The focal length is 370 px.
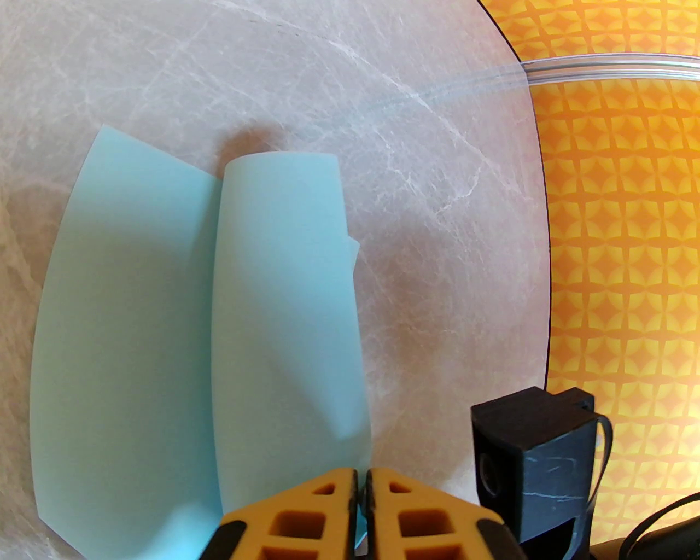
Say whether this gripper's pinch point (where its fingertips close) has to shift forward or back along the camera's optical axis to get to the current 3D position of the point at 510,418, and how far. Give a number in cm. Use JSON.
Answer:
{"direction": "forward", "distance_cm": 2.0}

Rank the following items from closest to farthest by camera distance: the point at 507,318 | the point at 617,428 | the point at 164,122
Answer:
the point at 164,122
the point at 507,318
the point at 617,428

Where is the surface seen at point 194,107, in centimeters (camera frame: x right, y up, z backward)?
(-4.5, 5.4, -8.9)

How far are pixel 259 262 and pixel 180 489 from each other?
0.070m

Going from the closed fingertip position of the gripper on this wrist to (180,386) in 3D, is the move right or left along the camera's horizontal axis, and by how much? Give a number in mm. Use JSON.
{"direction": "left", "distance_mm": 41}

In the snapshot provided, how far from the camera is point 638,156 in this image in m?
0.414

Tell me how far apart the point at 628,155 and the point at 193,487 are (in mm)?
665

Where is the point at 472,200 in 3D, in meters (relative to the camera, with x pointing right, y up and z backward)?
(0.084, 0.064, -0.239)

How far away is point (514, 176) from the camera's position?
334 millimetres

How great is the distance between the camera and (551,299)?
519 millimetres

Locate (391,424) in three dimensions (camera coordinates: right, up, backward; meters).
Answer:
(0.020, -0.063, -0.168)

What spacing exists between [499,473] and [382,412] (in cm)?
6.9

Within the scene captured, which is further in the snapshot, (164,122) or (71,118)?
(164,122)

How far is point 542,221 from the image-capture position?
441 millimetres

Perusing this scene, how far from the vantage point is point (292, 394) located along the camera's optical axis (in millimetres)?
88

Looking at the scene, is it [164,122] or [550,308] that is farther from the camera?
[550,308]

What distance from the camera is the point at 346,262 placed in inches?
4.09

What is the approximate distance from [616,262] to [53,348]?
643 millimetres

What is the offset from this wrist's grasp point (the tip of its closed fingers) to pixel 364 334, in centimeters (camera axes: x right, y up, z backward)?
(1.1, 2.9, -5.9)

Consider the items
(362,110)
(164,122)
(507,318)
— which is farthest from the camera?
(507,318)

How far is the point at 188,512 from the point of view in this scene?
0.088 meters

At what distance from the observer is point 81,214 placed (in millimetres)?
67

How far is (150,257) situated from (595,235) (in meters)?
0.610

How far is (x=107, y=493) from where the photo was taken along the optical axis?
2.70 inches

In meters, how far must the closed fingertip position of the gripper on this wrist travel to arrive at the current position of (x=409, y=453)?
0.108

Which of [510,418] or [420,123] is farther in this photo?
[420,123]

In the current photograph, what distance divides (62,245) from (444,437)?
224 mm
